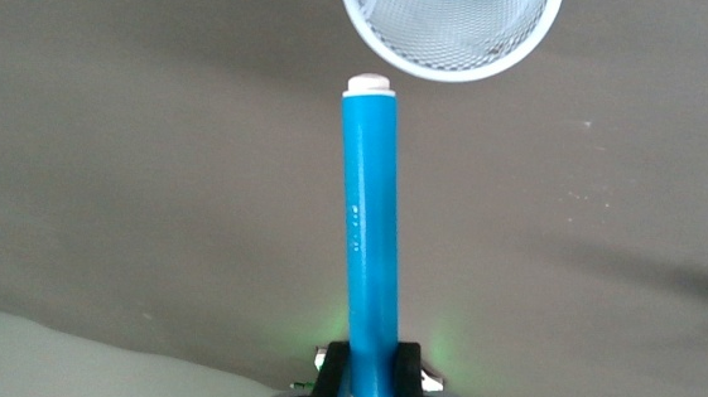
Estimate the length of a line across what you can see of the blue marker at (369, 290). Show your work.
True span ≈ 1.4 cm
Edges: (349, 290), (397, 290)
Span in the image = 397 - 349 = 48 px
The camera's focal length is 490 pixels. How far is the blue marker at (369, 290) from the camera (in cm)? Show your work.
Depth = focal length * true span / span in the image = 490 * 1.4 / 48 = 14.3 cm
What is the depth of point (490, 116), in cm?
36.2
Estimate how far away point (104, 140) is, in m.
0.471
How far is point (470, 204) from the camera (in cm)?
43.4
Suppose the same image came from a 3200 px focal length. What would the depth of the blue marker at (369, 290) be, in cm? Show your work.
Depth = focal length * true span / span in the image = 3200 * 1.4 / 48 = 93.3 cm
